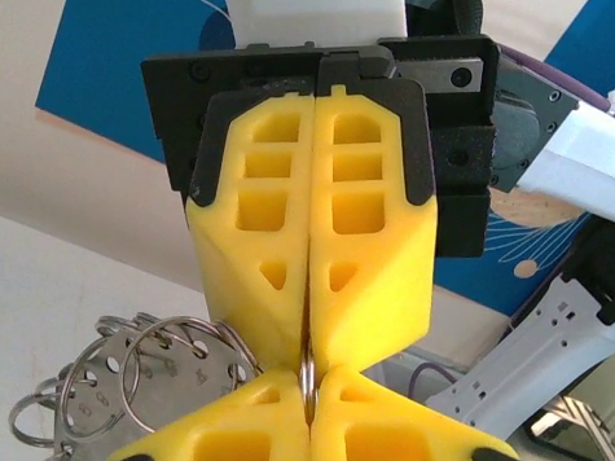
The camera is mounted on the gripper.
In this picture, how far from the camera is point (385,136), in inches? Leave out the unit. 4.3
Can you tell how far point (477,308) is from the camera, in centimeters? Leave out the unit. 83.0
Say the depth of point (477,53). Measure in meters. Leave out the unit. 0.143
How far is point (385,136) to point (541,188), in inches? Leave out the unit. 8.3
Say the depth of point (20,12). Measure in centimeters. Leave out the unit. 57.6
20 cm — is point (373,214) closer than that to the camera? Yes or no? yes
